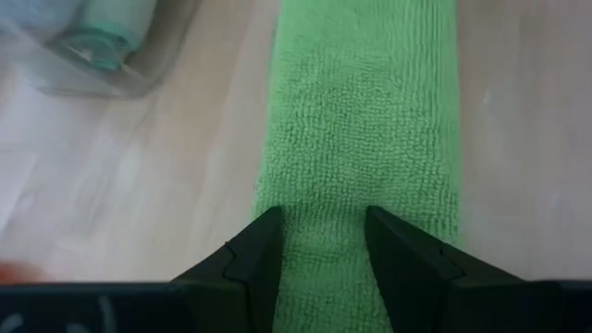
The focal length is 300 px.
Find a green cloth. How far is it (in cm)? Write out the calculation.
Location: (361, 152)
Opposite edges: (261, 166), (459, 166)
Size in the image = 459 - 261 = 198 px
Real size: about 7.6 cm
Depth = focal length * real size / size in the image = 300 * 7.6 / 198 = 11.5 cm
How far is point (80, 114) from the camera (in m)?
0.209
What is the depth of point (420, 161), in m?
0.112
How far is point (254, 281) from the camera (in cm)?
6.3
